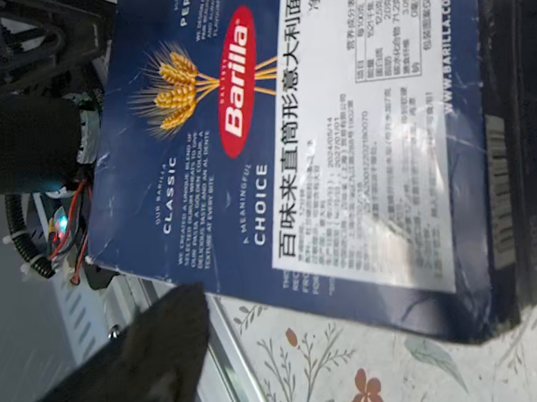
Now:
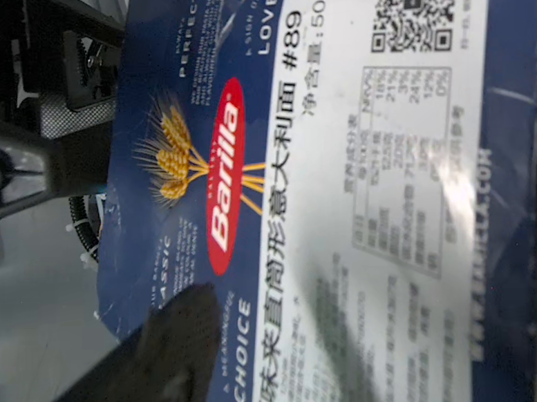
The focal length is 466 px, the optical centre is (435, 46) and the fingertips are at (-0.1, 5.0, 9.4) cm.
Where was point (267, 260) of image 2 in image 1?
[282, 125]
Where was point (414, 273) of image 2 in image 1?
[403, 80]
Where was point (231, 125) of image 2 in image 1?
[242, 41]
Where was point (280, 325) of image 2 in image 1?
[296, 167]
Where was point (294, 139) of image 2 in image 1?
[303, 30]
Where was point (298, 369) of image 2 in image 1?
[314, 190]
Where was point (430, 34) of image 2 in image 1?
out of view
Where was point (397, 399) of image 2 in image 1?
[395, 168]
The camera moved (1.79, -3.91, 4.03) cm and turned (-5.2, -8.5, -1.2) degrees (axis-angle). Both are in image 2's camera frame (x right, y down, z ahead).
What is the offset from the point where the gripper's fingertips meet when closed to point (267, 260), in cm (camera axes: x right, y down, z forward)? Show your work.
Same point in image 1: (282, 125)
Lens distortion: small
With the camera's turn undone = (282, 125) rotated by (5.2, 8.5, 1.2) degrees = (356, 78)
Disparity in y = 78 - 260 = -182 px
Pixels from centre = 78 - 46 = 32 px
Depth = (focal length · move down - pixels from centre · move ahead) / disparity = (466 · (-3.91) - 32 · 4.03) / (-182) = (-1822.06 - 128.96) / (-182) = -1951.02 / (-182) = 10.7 cm
Right of the camera ≈ -3.8 cm
Down from the camera ≈ 4.6 cm
Offset = (right, down, depth) - fingertips = (-3.8, 4.6, 10.7) - (-0.1, 5.0, 9.4) = (-3.7, -0.4, 1.3) cm
Would closing now pinch that exact spot? maybe
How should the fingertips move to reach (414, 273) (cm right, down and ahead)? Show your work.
Same point in image 1: (403, 80)
Lens distortion: small
With the camera's turn undone = (403, 80) rotated by (5.2, 8.5, 1.2) degrees = (472, 38)
Disparity in y = 38 - 273 = -235 px
Pixels from centre = 38 - 46 = -8 px
Depth = (focal length · move down - pixels from centre · move ahead) / disparity = (466 · (-3.91) - (-8) · 4.03) / (-235) = (-1822.06 - (-32.24)) / (-235) = -1789.82 / (-235) = 7.6 cm
Right of the camera ≈ -0.3 cm
Down from the camera ≈ 3.5 cm
Offset = (right, down, depth) - fingertips = (-0.3, 3.5, 7.6) - (-0.1, 5.0, 9.4) = (-0.2, -1.5, -1.8) cm
Would closing now pinch that exact spot? no
